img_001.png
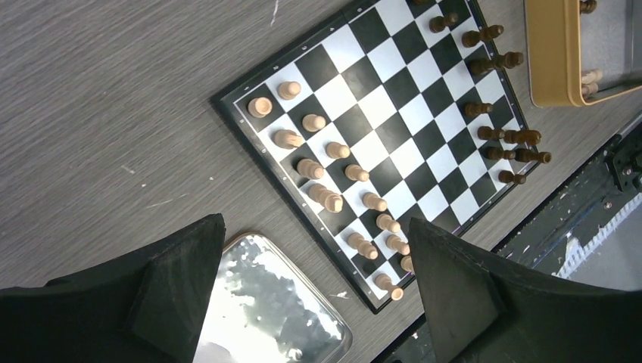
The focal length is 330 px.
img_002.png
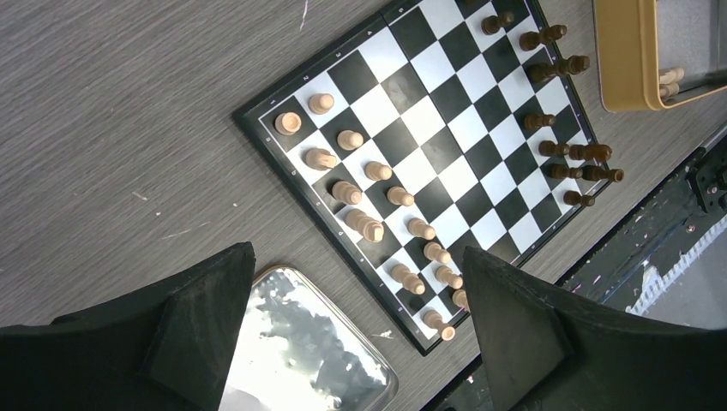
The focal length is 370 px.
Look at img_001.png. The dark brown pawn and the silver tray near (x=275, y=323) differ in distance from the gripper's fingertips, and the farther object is the dark brown pawn.
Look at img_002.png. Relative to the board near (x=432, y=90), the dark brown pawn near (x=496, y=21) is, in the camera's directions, 5.5 cm to the right, 6.0 cm up and 0.0 cm forward.
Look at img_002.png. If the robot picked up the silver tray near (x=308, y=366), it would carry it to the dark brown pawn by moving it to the right in the frame.
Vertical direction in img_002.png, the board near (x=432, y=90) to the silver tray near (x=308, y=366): down.
